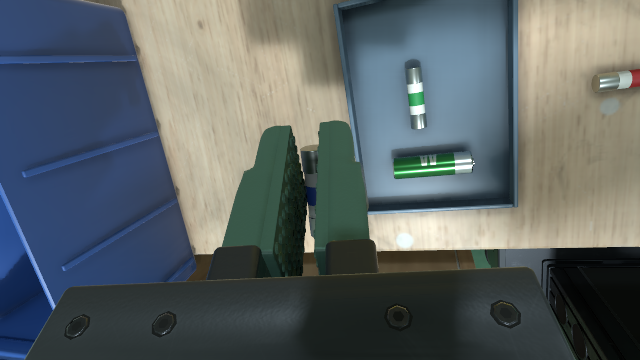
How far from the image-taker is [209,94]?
264 mm

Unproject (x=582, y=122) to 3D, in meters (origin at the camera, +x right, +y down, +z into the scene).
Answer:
(0.158, -0.035, 0.207)

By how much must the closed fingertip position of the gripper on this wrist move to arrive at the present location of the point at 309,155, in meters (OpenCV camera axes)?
(-0.001, -0.003, -0.001)

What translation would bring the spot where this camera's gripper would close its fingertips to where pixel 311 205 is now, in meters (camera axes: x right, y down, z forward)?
(-0.001, 0.017, 0.007)

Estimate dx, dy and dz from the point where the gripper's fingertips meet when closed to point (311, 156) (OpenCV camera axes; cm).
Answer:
(-0.1, -0.3, -0.1)

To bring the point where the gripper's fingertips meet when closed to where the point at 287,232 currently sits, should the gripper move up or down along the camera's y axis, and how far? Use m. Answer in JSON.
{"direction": "down", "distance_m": 0.022}

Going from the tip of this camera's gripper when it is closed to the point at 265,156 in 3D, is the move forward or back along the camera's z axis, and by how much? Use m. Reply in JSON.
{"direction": "back", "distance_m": 0.025}

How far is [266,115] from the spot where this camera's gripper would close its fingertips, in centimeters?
13.9

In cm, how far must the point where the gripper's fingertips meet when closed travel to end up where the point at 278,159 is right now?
2.7

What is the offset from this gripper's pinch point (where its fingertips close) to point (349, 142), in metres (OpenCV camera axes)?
(0.012, -0.005, -0.023)

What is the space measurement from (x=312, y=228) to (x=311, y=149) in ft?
0.110

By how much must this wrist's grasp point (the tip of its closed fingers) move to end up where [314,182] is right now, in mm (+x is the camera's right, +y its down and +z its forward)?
(1, 7, 3)

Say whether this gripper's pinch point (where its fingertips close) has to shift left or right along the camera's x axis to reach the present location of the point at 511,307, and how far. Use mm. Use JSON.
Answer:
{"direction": "right", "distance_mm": 35}

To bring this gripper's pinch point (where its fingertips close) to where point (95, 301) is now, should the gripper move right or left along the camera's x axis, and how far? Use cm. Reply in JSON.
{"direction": "left", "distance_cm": 4.3}

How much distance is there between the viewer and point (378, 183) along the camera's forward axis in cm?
25.0

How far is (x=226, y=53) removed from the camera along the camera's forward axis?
250mm

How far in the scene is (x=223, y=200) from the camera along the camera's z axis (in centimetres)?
29.4

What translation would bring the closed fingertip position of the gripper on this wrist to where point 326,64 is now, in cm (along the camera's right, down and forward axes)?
(0.7, -7.2, 10.3)
